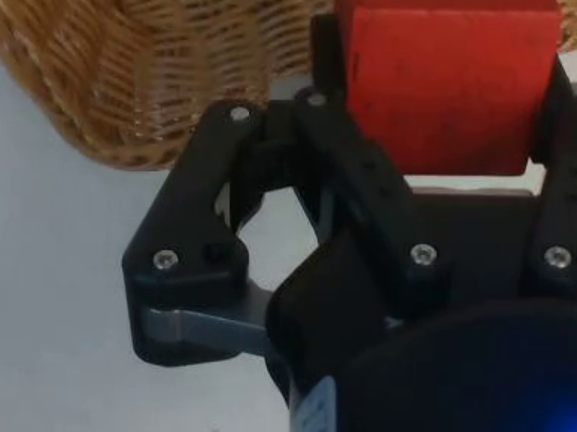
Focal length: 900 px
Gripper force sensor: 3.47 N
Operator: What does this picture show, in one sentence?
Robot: A black robotic gripper is at a red block, with a tan woven basket nearby on a pale surface.
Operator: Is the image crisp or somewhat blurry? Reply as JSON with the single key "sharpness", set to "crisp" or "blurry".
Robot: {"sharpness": "blurry"}
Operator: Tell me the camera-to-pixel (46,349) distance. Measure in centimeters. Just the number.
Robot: 51.0
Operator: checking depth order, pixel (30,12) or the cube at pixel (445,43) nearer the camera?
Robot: cube at pixel (445,43)
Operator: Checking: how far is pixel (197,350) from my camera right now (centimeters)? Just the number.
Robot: 15.8
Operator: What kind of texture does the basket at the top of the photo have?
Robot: It has a woven, wicker-like texture.
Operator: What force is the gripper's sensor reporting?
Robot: The gripper's force sensor is reporting 3.47 N.
